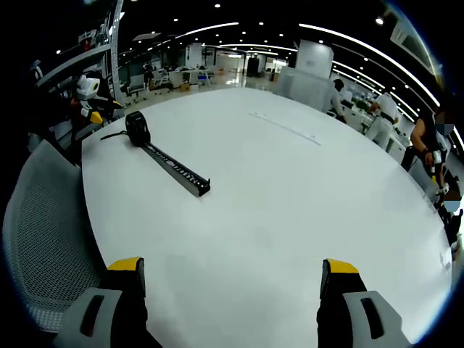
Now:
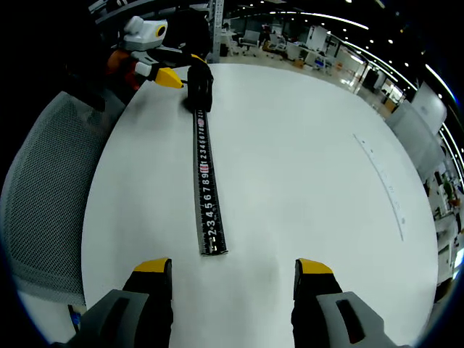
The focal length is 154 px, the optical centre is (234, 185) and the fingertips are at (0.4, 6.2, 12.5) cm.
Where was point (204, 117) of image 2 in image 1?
[151, 146]
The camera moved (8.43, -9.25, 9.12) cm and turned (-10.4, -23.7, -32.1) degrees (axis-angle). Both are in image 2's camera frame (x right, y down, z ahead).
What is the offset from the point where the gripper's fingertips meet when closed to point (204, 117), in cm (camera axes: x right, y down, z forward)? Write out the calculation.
Match in image 1: (151, 146)
Lens distortion: too large to triangulate
Estimated depth ≈ 24.4 cm
Right of the camera ≈ -5.1 cm
Down from the camera ≈ -11.7 cm
Offset = (right, down, depth) − fingertips = (-5.1, -11.7, 24.4) − (0.4, 6.2, 12.5) = (-5.5, -17.9, 11.9) cm
Between the fingers? no
